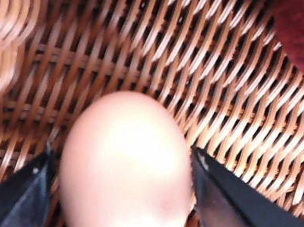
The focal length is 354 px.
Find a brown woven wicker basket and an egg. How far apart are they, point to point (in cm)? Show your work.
Brown woven wicker basket: at (124, 51), depth ≈ 13.2 cm
Egg: at (124, 177), depth ≈ 10.3 cm
Difference across the image ≈ 3.8 cm
Depth difference = 13.2 - 10.3 = 2.9 cm
Distance = √(difference across the image² + depth difference²) = √(3.8² + 2.9²) = 4.8 cm
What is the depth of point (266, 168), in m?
0.158
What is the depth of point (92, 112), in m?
0.114
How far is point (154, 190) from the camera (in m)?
0.104
